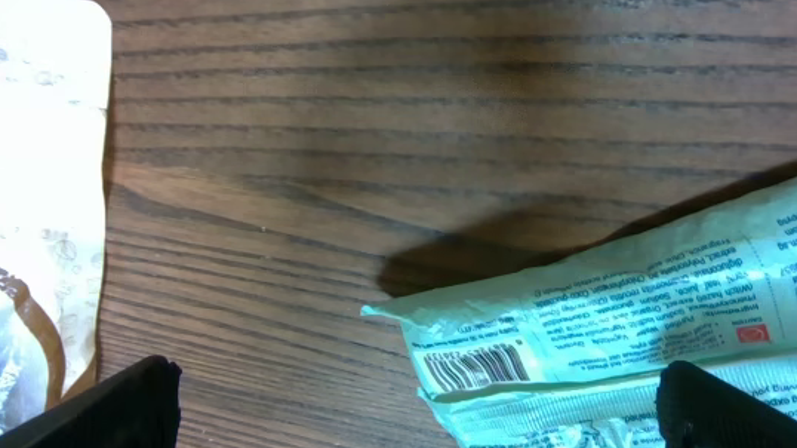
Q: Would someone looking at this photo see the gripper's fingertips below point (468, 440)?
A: Nope.
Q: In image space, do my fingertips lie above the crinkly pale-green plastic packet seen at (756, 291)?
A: Nope.
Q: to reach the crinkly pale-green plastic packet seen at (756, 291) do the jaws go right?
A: Yep.
